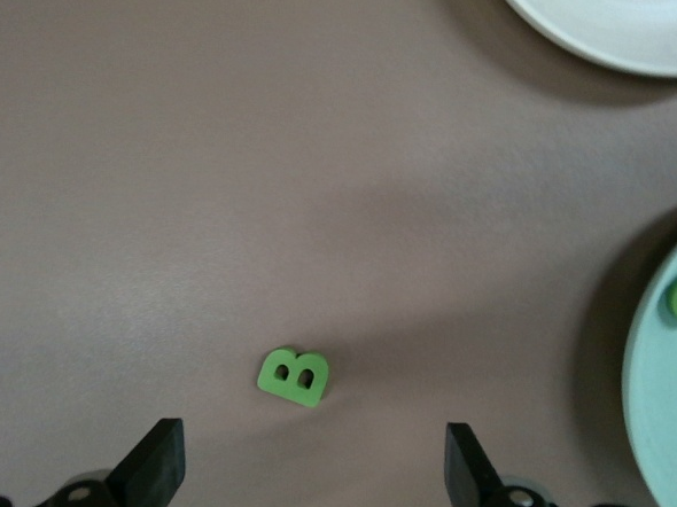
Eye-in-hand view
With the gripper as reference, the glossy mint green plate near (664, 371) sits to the right.
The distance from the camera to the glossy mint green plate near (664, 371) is 21.6 cm.
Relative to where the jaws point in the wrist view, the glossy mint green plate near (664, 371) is 1.1 cm up.
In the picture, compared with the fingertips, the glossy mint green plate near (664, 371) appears higher.
